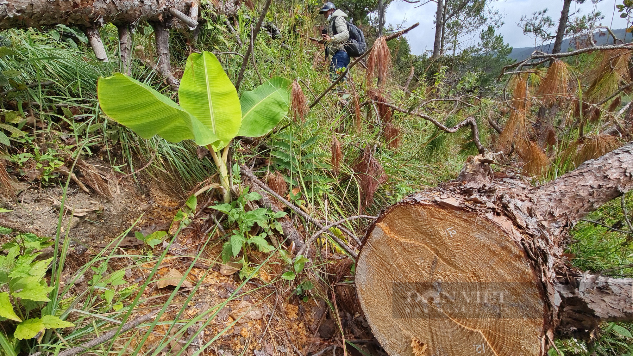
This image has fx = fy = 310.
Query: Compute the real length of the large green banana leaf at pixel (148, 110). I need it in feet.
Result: About 1.4 feet.
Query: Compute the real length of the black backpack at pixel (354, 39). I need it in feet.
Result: About 1.2 feet.
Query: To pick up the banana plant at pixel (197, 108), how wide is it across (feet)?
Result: About 2.4 feet.
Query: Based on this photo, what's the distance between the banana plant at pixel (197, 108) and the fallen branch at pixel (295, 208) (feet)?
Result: About 1.8 feet.
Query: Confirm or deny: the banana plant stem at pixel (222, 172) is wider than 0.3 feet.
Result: Nope.
